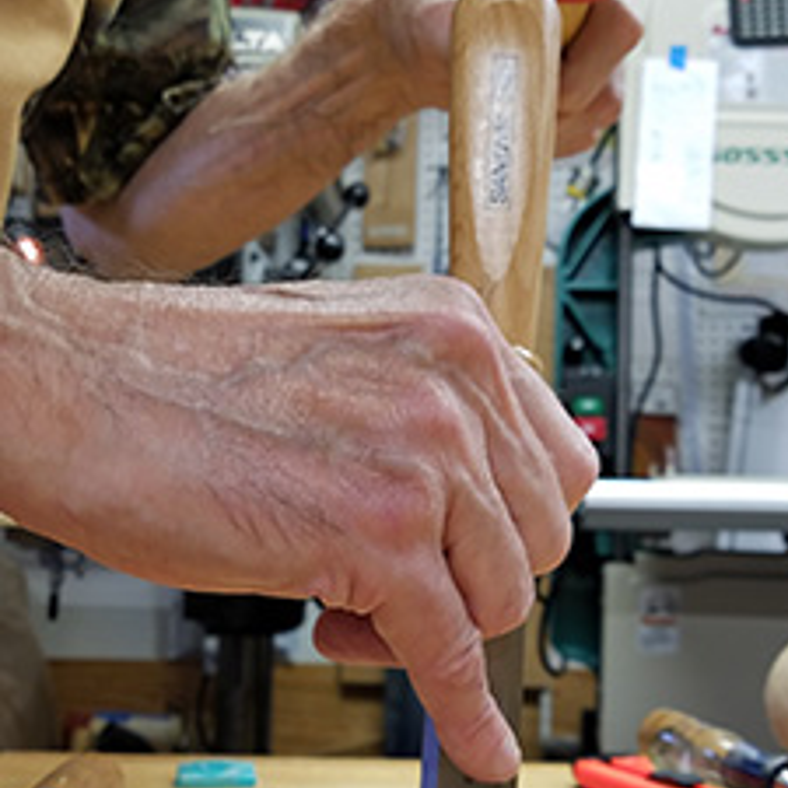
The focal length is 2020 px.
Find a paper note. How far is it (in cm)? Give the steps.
Position in the image: (677, 145)
Endpoints: (670, 225), (681, 50)
Size in the image = sqrt((681 - 670)^2 + (225 - 50)^2) = 175 px
Physical size ≈ 12.7 cm
Distance from the camera = focal length * physical size / size in the image = 2020 * 12.7 / 175 = 146.6 cm
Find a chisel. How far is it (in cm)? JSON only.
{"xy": [513, 295], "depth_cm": 56.3}
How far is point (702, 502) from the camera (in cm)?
116.4
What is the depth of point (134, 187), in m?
1.01
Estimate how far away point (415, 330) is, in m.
0.48
